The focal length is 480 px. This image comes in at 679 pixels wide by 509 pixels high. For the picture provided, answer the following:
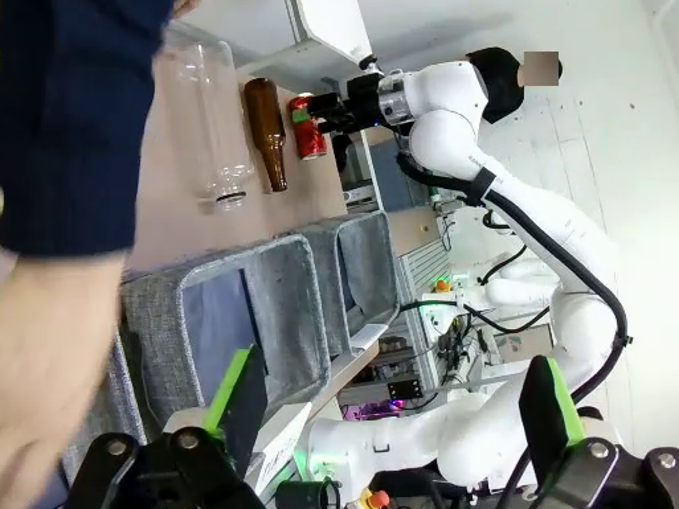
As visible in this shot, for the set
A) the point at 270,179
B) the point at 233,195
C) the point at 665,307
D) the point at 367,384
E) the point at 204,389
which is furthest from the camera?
the point at 665,307

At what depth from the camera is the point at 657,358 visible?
318.8 centimetres

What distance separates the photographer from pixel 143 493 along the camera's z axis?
9.5 cm

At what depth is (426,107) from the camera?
2.512 feet

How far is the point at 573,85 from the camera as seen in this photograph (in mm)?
3390

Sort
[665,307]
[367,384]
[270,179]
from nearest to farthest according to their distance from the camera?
[270,179] → [367,384] → [665,307]

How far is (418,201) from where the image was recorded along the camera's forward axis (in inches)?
79.63

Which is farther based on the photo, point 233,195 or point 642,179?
point 642,179

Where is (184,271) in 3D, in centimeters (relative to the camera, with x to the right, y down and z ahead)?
(-14.2, 1.6, 42.6)

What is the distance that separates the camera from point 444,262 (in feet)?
9.138

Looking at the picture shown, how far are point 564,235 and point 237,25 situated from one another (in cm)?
218.0

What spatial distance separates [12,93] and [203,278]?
16.75 inches

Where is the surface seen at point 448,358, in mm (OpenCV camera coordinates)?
(515, 501, 2219)

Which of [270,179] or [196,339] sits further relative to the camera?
[270,179]

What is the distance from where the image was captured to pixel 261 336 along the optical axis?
680 millimetres

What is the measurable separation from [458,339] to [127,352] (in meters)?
2.165

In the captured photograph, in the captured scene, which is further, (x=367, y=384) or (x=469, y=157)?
(x=367, y=384)

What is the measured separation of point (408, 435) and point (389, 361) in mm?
1286

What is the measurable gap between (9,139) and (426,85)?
27.14 inches

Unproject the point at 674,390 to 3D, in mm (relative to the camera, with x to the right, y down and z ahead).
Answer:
(2706, 1128, 3128)

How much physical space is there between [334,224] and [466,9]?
9.617 ft

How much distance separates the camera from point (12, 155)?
19.1 centimetres

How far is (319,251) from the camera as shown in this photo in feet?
2.464
